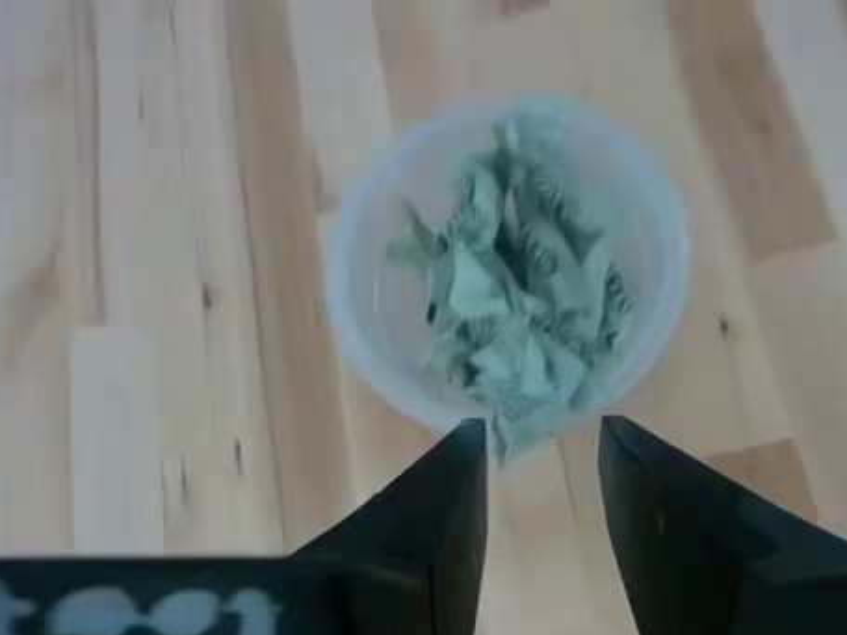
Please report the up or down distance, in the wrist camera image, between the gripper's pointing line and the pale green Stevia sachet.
0.4 centimeters up
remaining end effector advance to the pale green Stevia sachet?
8.1 centimeters
